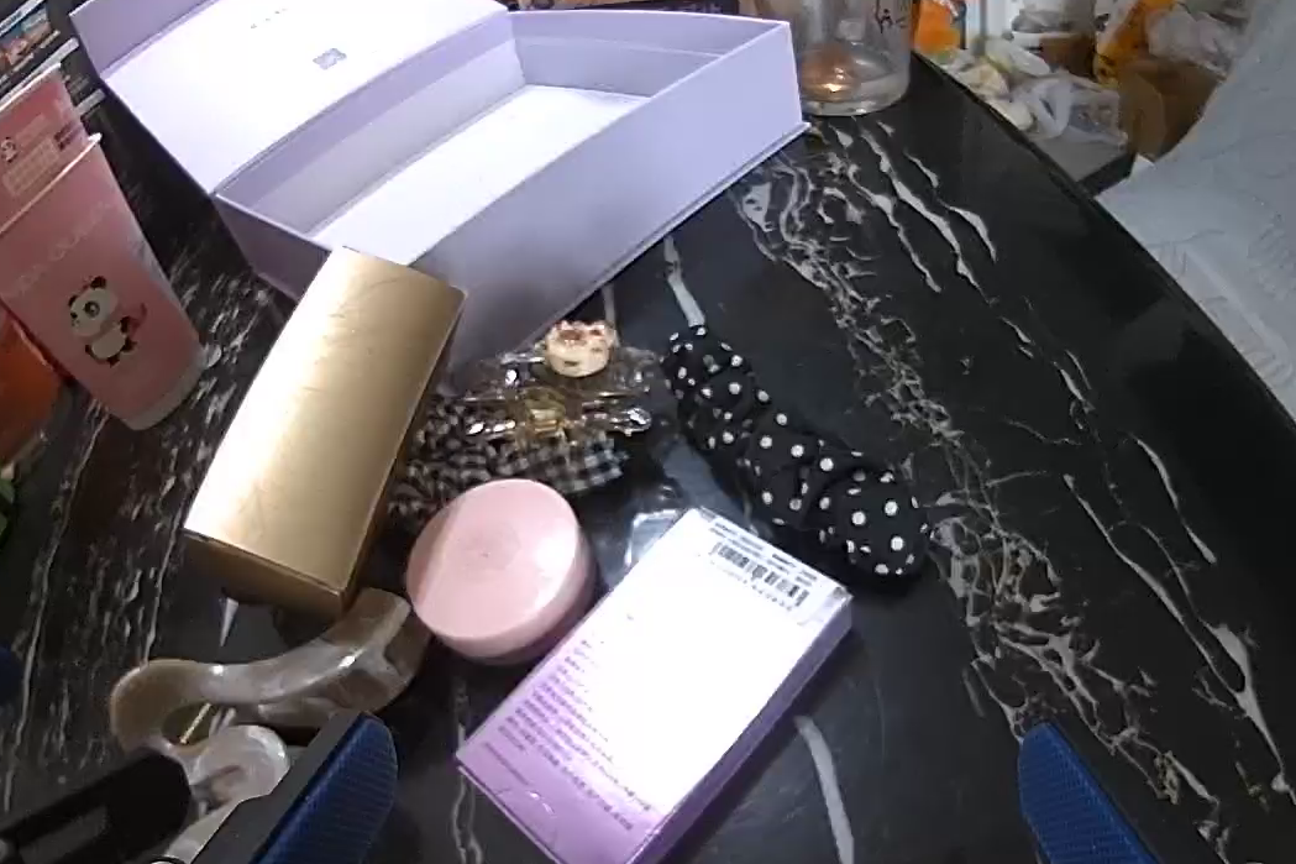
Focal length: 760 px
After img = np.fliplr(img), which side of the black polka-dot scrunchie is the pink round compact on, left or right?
right
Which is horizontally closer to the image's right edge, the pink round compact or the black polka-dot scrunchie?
the black polka-dot scrunchie
